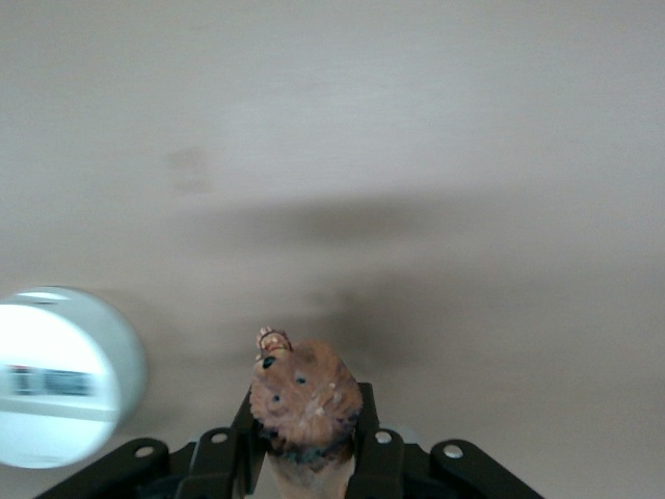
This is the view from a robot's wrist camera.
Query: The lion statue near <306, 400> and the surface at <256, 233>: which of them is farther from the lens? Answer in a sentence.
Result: Of the lion statue near <306, 400> and the surface at <256, 233>, the more distant from the viewpoint is the surface at <256, 233>.
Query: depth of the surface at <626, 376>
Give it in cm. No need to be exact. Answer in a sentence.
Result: The range from the camera to the surface at <626, 376> is 29 centimeters.
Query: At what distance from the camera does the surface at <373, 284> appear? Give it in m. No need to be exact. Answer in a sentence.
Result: The depth of the surface at <373, 284> is 0.28 meters.
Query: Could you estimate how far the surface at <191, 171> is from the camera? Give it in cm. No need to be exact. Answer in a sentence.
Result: The surface at <191, 171> lies at roughly 26 centimeters from the camera.
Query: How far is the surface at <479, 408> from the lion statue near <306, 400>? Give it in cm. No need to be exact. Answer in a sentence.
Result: distance from the surface at <479, 408> to the lion statue near <306, 400> is roughly 22 centimeters
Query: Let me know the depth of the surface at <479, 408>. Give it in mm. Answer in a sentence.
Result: Looking through the camera, the surface at <479, 408> is about 295 millimeters away.
